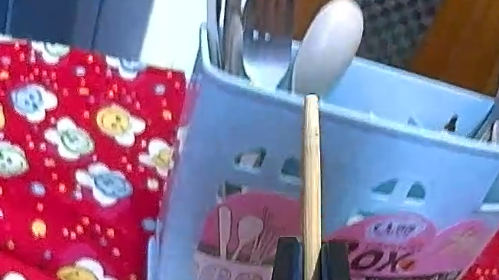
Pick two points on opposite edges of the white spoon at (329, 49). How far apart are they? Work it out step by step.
True span ≈ 2.7 cm
Endpoints: (304, 36), (351, 61)
Span in the image = √((351 − 304)² + (61 − 36)²) = 53 px
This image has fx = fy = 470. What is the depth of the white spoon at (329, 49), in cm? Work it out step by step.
Distance = focal length × true span / span in the image = 470 × 2.7 / 53 = 23.9 cm
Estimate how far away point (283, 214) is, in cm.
20.3
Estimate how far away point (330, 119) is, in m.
0.182
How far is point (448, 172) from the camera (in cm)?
21.1
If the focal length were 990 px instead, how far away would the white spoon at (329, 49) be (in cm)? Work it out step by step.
Distance = focal length × true span / span in the image = 990 × 2.7 / 53 = 50.4 cm
